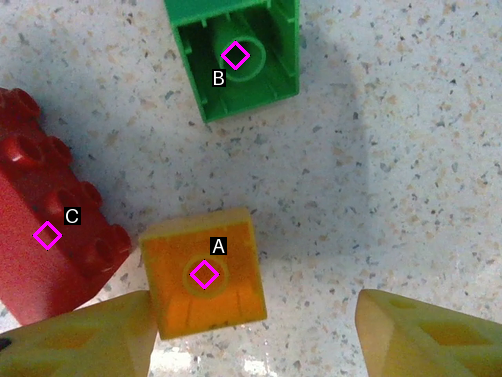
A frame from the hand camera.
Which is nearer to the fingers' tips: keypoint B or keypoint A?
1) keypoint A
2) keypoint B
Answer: 1
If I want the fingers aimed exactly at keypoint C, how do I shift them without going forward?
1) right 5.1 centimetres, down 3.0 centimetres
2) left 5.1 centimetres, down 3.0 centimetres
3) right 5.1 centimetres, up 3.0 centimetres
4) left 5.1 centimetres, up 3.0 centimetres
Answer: 4
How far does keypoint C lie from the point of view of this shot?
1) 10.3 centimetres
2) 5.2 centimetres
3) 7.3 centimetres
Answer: 3
